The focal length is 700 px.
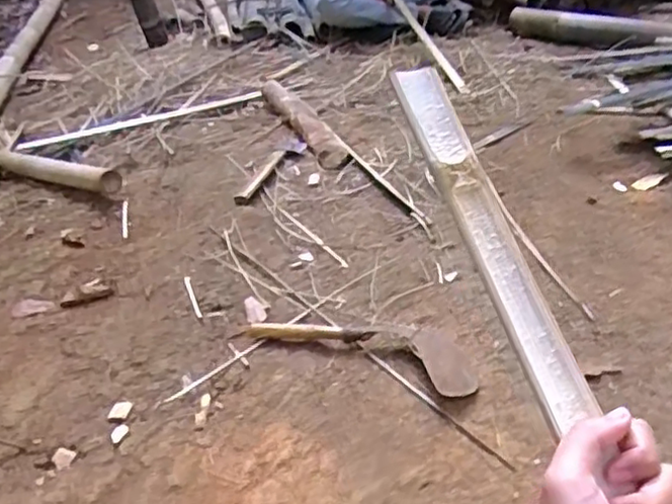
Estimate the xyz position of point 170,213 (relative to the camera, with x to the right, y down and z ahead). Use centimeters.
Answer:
(-38.8, -9.2, 166.5)

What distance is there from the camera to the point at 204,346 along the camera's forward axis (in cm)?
121.0

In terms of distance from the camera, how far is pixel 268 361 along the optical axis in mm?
1143

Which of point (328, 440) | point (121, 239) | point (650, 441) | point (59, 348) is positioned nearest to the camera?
point (650, 441)

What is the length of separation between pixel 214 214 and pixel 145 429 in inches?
26.44

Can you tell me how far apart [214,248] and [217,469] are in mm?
613

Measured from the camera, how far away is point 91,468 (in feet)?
3.289

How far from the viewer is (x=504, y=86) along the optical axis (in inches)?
80.82

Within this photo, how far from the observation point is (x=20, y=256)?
1.596m

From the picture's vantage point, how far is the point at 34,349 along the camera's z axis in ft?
4.188

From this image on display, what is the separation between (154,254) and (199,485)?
0.671 metres

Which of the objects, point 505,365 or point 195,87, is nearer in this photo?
point 505,365

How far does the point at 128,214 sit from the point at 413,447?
3.243 ft

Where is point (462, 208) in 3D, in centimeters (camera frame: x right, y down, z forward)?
(7.9, -2.7, 43.1)

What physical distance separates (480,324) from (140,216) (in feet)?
2.904

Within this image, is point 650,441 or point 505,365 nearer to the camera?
point 650,441

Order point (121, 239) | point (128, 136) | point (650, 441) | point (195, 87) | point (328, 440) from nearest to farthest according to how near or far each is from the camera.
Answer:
1. point (650, 441)
2. point (328, 440)
3. point (121, 239)
4. point (128, 136)
5. point (195, 87)

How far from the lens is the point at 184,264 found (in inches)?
57.04

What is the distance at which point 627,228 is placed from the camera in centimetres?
134.1

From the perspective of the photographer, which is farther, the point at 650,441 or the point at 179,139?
the point at 179,139

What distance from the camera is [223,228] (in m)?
1.561

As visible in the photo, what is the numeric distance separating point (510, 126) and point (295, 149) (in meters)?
0.572

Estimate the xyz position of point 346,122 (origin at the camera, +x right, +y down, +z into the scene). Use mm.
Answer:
(31, -375, 2025)
